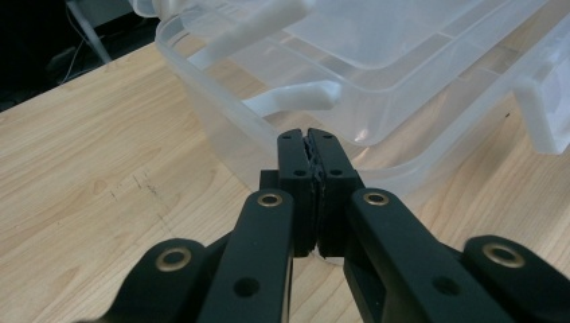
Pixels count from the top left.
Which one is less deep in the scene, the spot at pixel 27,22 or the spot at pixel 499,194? spot at pixel 499,194
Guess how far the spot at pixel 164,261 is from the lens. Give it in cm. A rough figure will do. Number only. 6
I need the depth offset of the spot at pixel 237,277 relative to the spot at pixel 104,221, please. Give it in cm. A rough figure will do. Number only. -17
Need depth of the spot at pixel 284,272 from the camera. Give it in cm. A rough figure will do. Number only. 6
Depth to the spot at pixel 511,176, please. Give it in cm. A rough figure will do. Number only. 22
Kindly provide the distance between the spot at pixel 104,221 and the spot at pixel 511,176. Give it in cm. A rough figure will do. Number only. 31
